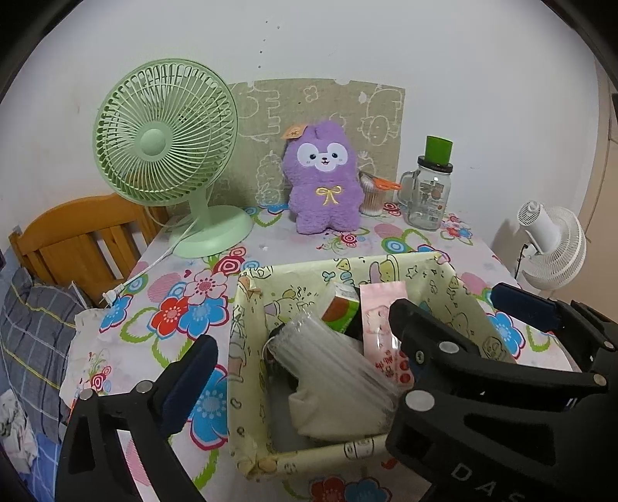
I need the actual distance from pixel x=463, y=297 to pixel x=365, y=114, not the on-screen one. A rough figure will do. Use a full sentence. Pixel x=463, y=297 and pixel x=365, y=114 sit about 42 centimeters from each other.
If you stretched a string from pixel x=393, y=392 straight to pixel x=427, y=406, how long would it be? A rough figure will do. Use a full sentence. distance from pixel x=393, y=392 to pixel x=427, y=406 is roughly 12 centimeters
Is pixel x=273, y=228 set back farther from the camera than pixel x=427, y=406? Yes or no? Yes
